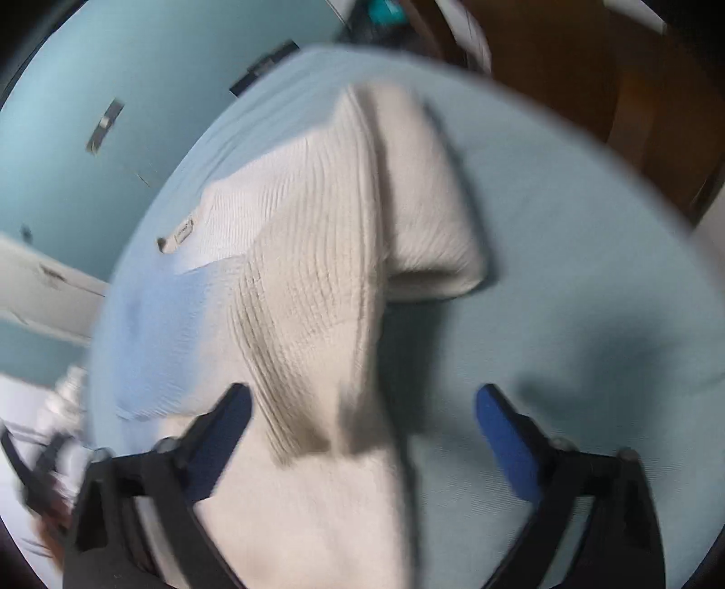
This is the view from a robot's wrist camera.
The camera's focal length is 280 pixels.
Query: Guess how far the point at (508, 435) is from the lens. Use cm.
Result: 7.1 centimetres
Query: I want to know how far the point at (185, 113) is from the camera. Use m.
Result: 1.086 metres
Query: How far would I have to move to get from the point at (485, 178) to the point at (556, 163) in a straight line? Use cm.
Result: 5.2 centimetres
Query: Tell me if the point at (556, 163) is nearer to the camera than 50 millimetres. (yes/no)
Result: no
